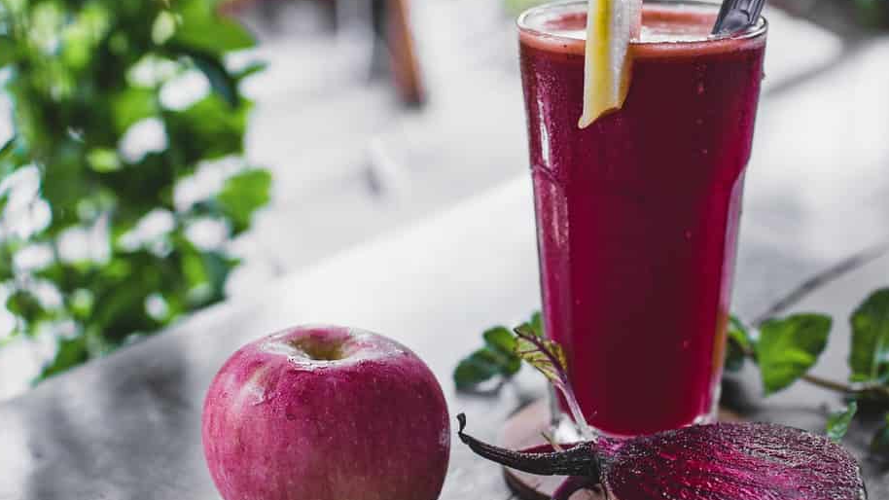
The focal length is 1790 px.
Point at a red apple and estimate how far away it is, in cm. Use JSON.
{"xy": [326, 440], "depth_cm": 53.9}
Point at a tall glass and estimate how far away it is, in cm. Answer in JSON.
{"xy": [641, 208], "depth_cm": 60.2}
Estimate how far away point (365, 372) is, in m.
0.550
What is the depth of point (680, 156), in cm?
59.2
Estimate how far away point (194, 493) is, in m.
0.603
